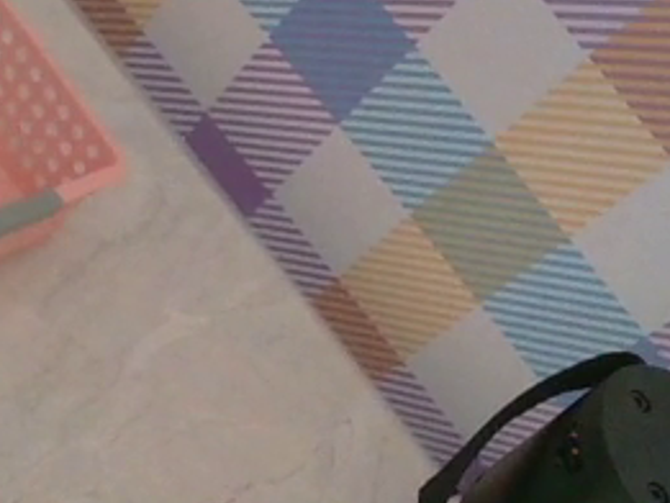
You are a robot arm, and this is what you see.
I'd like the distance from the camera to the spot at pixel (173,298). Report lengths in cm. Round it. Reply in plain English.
The distance between the lens and the spot at pixel (173,298) is 68 centimetres.

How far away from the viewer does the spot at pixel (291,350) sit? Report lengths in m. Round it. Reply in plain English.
The spot at pixel (291,350) has a depth from the camera of 0.73 metres.

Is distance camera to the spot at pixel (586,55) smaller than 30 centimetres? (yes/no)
No.

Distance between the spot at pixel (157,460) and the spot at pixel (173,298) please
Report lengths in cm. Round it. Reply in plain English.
The estimated distance from the spot at pixel (173,298) to the spot at pixel (157,460) is 13 centimetres.

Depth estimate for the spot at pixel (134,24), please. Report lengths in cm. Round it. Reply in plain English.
From the lens, the spot at pixel (134,24) is about 86 centimetres away.

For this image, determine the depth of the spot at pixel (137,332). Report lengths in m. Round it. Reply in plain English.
Relative to the camera, the spot at pixel (137,332) sits at a depth of 0.64 metres.

